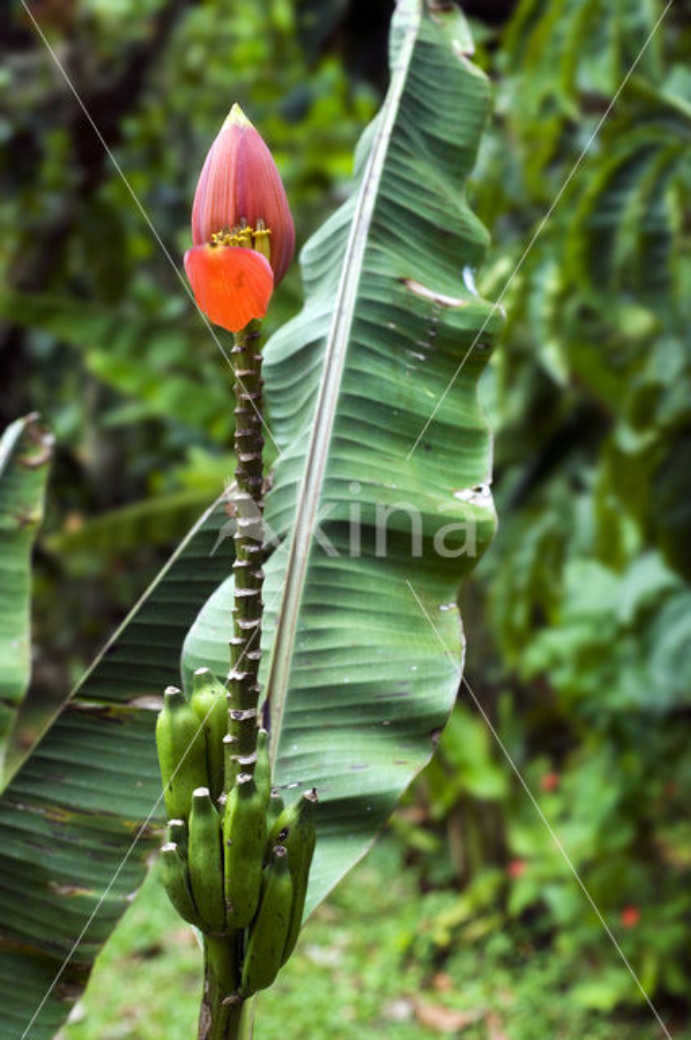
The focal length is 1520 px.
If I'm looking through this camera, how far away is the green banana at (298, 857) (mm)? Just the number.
943
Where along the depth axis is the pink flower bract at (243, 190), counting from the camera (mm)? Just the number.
876
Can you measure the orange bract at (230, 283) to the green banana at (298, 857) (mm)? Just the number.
356
